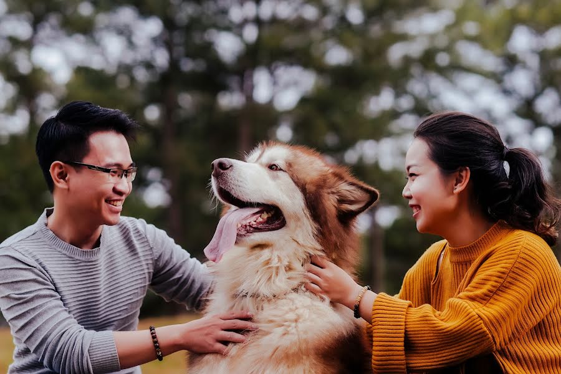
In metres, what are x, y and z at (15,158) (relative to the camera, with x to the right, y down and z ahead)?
(-5.93, -0.64, 12.55)

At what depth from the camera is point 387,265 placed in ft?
63.6

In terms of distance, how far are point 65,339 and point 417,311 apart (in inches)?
63.7

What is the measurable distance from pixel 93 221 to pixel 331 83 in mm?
11660

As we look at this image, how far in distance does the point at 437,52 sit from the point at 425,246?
20.5 feet

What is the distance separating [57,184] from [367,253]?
15.5 metres

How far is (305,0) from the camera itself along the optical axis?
538 inches

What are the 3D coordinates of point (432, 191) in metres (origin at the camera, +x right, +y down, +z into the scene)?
(0.72, 0.02, 2.66)

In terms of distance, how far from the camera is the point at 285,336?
8.58ft

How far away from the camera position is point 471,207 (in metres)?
2.71

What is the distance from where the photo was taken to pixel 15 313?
2670mm

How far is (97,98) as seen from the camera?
12.4m

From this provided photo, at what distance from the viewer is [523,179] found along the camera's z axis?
2625 millimetres

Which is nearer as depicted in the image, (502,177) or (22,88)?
(502,177)

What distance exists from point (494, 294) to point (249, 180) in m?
1.28

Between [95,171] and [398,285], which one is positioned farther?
[398,285]

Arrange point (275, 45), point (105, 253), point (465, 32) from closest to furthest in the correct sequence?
point (105, 253), point (275, 45), point (465, 32)

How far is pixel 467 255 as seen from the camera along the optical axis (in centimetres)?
270

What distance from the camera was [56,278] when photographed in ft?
9.25

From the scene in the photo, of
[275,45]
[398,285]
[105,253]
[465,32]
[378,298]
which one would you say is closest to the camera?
[378,298]

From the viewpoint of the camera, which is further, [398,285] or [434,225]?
[398,285]

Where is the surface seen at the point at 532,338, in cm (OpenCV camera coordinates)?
(113, 68, 251)

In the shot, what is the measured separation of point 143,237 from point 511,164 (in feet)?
6.75
